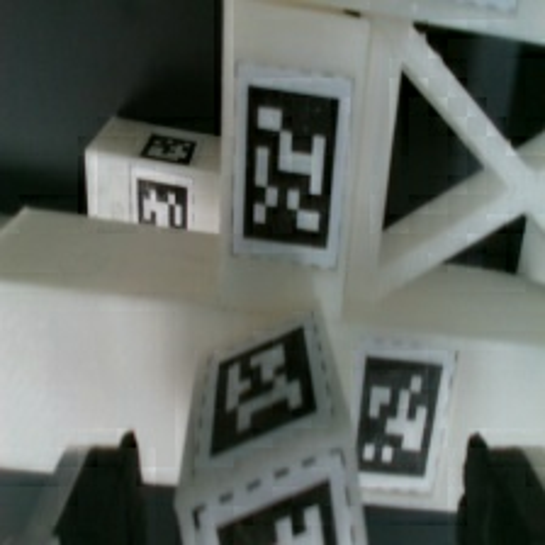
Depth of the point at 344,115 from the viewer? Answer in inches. 3.5 in
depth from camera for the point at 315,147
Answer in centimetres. 9.0 cm
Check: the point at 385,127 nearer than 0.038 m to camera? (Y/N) N
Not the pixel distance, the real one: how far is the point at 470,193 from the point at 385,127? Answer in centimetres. 3.3 cm
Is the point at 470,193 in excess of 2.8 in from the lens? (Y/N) Y
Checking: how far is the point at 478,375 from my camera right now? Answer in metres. 0.102 m
